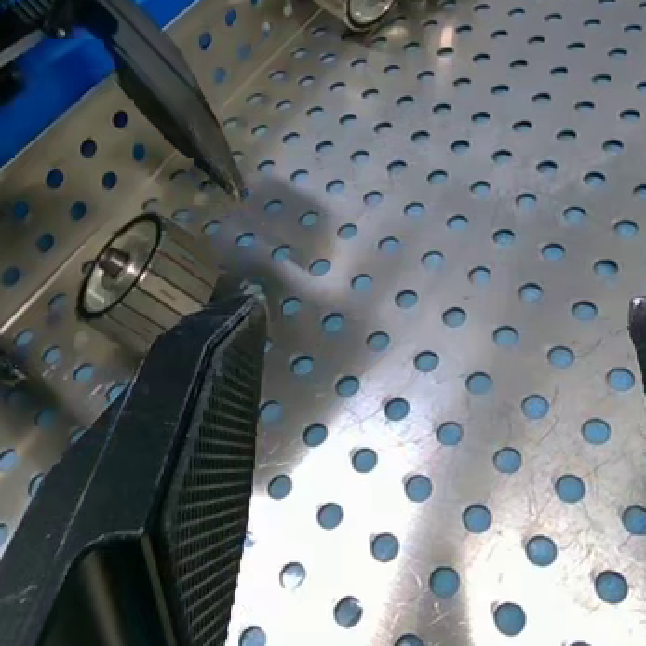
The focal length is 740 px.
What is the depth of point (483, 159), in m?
0.239
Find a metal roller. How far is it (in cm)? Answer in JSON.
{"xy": [151, 276], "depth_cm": 20.3}
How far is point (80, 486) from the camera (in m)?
0.065
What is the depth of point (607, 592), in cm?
15.1
